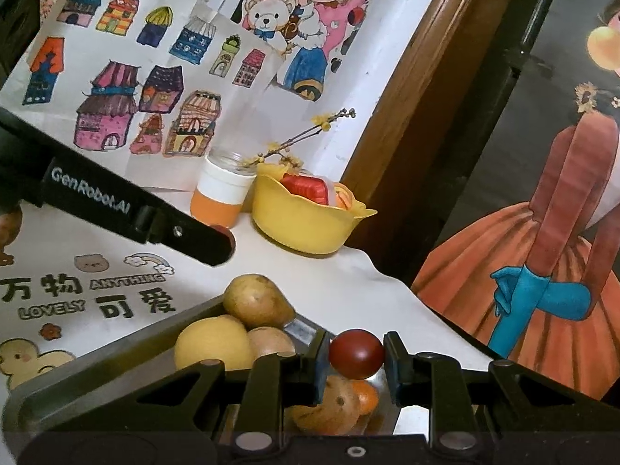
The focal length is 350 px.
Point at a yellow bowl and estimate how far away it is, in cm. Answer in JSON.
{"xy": [302, 224], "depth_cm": 50.8}
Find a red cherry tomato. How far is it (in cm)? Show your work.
Position in the image: (356, 351)
Edges: (357, 329), (357, 379)
Apparent size = 379 − 329 = 50 px
Real size ≈ 2.1 cm
Distance from the camera = focal length × real size ÷ apparent size = 350 × 2.1 ÷ 50 = 14.7 cm
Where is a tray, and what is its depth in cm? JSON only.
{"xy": [139, 359], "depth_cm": 21.6}
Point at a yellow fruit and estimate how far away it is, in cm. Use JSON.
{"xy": [221, 338], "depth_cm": 22.3}
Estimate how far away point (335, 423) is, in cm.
22.4
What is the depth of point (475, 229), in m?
0.789
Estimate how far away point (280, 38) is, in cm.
45.9
